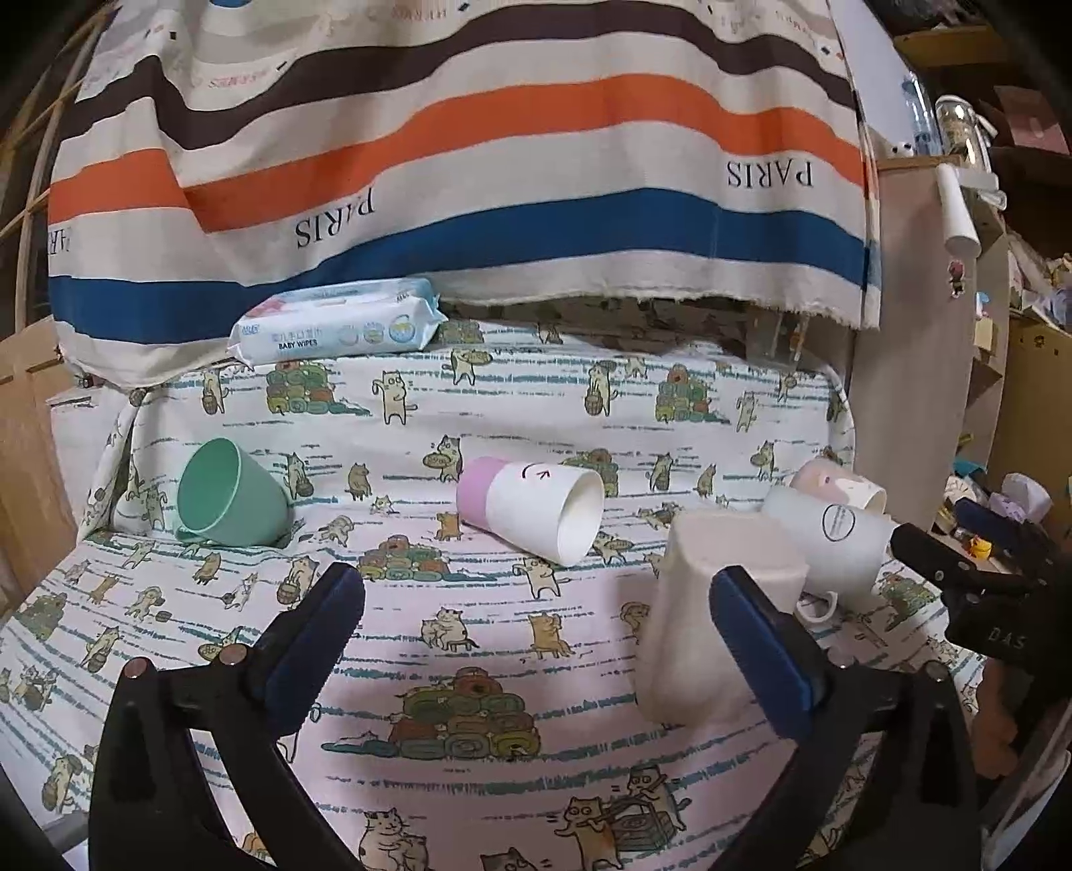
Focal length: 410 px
### How wide is the pink-and-white cup, for grasping purposes?
Options: 6.9 centimetres | 11.1 centimetres | 4.3 centimetres | 17.7 centimetres
6.9 centimetres

### What's the end-to-end length of the pink-and-white cup?
Options: 12.7 centimetres | 7.5 centimetres
12.7 centimetres

### Would you say the striped hanging cloth or the pink-and-white cup is farther from the camera?
Options: the striped hanging cloth | the pink-and-white cup
the striped hanging cloth

### Roughly how far is the striped hanging cloth located at (468,167) from the pink-and-white cup located at (537,502) in the actual scene?
Options: 34.2 centimetres | 163.9 centimetres | 97.2 centimetres | 57.6 centimetres
34.2 centimetres

